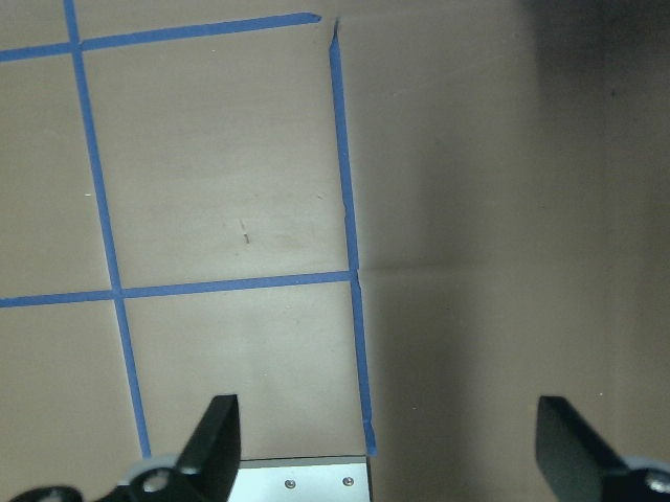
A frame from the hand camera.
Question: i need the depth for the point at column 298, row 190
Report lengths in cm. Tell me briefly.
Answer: About 46.1 cm.

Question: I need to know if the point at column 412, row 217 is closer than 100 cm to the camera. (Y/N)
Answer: Y

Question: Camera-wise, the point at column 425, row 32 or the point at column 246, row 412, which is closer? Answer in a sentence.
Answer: The point at column 425, row 32 is closer to the camera.

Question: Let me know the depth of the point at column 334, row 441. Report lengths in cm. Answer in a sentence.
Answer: I'd say 50.2 cm.

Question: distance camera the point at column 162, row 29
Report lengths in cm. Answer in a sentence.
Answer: The depth is 44.4 cm.

